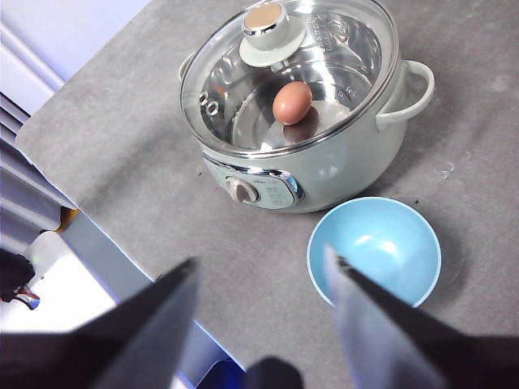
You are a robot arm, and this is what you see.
Prompt: What direction should the gripper shift laterally to get closer to the lid at (340, 49)?
Response: Right

Prompt: Given that the brown egg at (292, 101) won't move, must the blue plate at (375, 251) go left or right to reach it?
Response: Left

Prompt: On which side of the steamer at (340, 161) do the gripper's jaws appear in the photo, left or right?
Response: Left

Prompt: with the brown egg at (292, 101) as reference, is the steamer at (340, 161) up or down in the image
Response: Down

Prompt: Does 20 centimetres of forward motion undershoot the brown egg at (292, 101), in terms of where the gripper's fingertips end up? Write 1 for yes and 0 for no.
Response: 1

Prompt: For the gripper to avoid the lid at (340, 49), is the correct image-space direction down or up?
Response: Down

